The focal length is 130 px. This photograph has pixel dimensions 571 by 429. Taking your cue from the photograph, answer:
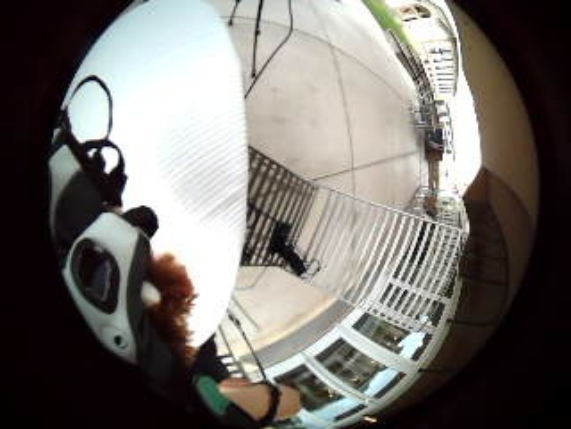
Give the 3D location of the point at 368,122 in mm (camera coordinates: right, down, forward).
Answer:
(1029, -1101, 1419)

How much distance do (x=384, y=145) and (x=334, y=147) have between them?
1229 millimetres

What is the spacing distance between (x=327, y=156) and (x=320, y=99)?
0.550m

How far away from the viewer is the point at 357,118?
51.33 inches

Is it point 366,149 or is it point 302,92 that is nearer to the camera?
point 302,92

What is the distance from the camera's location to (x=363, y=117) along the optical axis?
4.430 ft

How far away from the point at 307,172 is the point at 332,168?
0.310 m

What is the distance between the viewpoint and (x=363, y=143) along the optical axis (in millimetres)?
1422

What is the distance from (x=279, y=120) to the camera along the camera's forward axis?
0.875 metres

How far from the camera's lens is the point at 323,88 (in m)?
0.999

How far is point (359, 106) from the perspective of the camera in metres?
1.290

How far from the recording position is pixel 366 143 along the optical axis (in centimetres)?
145.6

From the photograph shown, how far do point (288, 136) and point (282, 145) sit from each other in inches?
3.36

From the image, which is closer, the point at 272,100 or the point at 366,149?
the point at 272,100

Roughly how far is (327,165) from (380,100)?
177.5cm

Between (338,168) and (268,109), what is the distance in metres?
0.834

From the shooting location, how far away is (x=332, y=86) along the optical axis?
1046 millimetres

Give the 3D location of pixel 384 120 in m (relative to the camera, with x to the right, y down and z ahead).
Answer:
(1.524, -1.383, 1.634)

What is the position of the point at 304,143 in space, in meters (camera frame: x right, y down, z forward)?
(0.116, -0.504, 1.022)

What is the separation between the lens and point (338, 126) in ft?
3.841
